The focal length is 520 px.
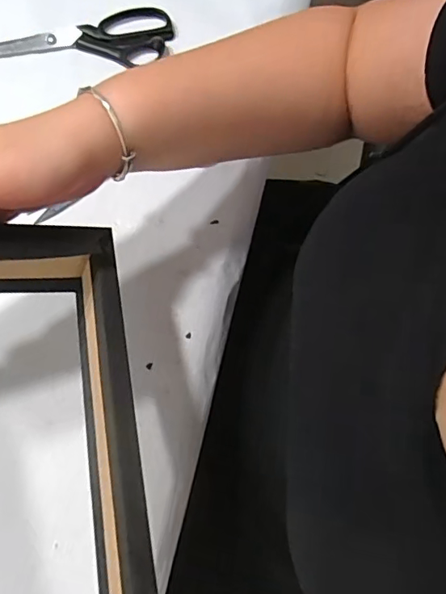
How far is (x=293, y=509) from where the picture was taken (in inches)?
12.58

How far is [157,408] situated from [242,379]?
144 mm

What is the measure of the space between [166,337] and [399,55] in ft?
0.921

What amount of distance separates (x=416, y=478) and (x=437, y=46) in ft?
0.734

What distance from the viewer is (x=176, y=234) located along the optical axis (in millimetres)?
474

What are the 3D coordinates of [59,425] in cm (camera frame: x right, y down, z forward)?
(-13.7, 10.3, 43.9)

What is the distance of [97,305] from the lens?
32.4 cm

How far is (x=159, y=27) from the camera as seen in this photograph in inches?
19.58

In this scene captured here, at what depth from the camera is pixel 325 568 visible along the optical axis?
0.290m

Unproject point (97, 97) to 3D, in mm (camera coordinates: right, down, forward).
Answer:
(-78, -124, 302)

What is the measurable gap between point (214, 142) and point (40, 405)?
0.260 meters

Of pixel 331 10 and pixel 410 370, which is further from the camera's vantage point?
pixel 331 10

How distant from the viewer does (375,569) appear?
261 millimetres

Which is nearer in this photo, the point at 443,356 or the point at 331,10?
the point at 443,356

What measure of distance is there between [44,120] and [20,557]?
33.1cm

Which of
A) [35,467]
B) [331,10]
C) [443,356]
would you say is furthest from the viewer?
[35,467]

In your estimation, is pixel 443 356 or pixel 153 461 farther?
pixel 153 461

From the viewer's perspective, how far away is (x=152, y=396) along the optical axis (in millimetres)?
443

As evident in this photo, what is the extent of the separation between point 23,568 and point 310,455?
25.6cm

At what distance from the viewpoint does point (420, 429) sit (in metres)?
0.252

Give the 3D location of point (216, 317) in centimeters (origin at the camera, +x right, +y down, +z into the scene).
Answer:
(-0.7, 1.4, 46.3)

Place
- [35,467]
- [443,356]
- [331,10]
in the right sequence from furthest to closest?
[35,467] → [331,10] → [443,356]

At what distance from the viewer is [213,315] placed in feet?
1.513
